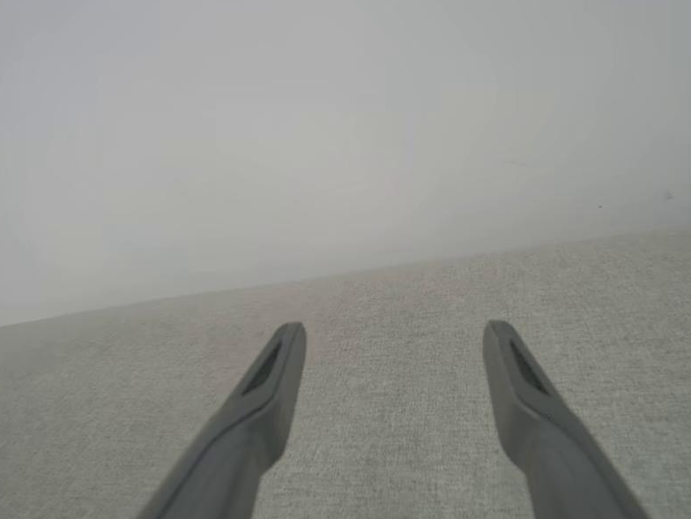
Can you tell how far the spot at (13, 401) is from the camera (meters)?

The depth is 0.335 m.

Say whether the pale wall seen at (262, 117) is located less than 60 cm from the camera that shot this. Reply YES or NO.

YES

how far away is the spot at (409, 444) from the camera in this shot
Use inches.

Its depth is about 7.6 in.

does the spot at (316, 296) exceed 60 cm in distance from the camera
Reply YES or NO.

NO

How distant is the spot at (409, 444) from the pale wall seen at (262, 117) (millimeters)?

Looks like 368 mm.

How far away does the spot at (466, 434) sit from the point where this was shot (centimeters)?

Around 18.7 cm.

